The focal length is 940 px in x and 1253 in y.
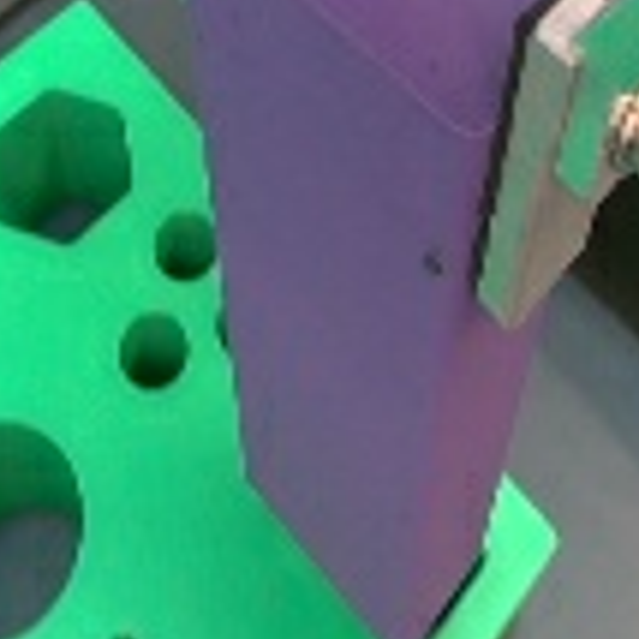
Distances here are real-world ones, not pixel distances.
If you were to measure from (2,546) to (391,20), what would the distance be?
0.238 m

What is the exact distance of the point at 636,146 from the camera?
10.7 cm

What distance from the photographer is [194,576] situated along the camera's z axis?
0.267 m

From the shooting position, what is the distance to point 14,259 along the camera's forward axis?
30.5cm

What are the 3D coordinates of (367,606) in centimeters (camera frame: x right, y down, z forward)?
(1.2, 5.5, 24.3)

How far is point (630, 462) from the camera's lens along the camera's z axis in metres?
0.347

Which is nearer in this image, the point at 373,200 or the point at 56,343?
the point at 373,200

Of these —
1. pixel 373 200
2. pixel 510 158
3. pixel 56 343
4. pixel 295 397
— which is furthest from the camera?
pixel 56 343

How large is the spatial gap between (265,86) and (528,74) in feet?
0.159

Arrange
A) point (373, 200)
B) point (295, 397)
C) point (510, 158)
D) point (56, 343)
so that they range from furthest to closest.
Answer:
point (56, 343) > point (295, 397) > point (373, 200) > point (510, 158)

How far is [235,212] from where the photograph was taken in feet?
0.575

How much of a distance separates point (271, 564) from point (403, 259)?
0.145 meters

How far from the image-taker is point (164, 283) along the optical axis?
12.02 inches

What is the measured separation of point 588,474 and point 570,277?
6.6 centimetres

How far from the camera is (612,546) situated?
1.093 feet

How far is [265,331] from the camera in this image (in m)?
0.195

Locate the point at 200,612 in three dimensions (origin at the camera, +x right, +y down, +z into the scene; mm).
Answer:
(-34, 61, 263)

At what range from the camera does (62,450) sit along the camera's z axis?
0.280 meters

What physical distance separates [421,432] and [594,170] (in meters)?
0.065

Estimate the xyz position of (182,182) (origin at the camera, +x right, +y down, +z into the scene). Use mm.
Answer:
(-47, -36, 322)

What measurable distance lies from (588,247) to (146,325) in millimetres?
173

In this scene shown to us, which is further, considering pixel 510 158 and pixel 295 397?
pixel 295 397
